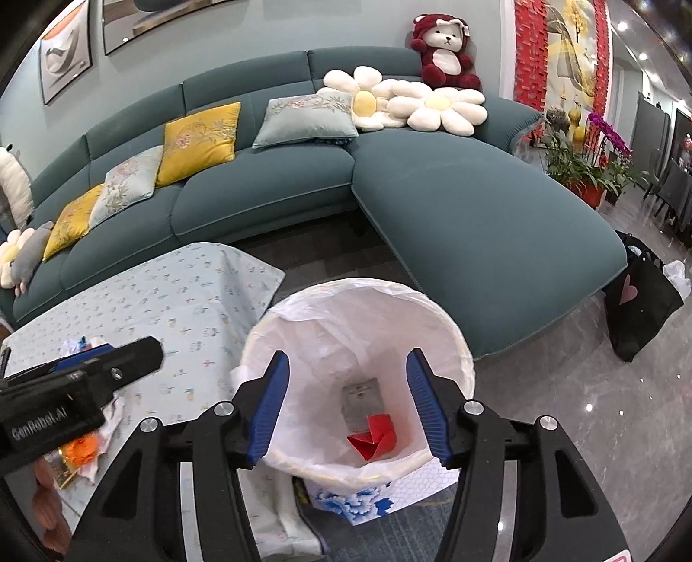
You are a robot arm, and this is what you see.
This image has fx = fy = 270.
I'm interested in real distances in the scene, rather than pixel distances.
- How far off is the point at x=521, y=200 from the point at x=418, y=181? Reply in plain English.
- Roughly 29.3 cm.
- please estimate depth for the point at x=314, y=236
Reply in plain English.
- Looks like 119.2 cm.
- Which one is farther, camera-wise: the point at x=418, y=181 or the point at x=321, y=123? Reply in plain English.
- The point at x=321, y=123 is the more distant one.
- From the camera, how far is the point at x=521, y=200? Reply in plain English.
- Somewhere near 58.0 cm.
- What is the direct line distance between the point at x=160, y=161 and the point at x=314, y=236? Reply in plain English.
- Around 86.3 cm, point to point.
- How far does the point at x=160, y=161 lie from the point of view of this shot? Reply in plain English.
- The camera is 93.1 cm from the point at x=160, y=161.
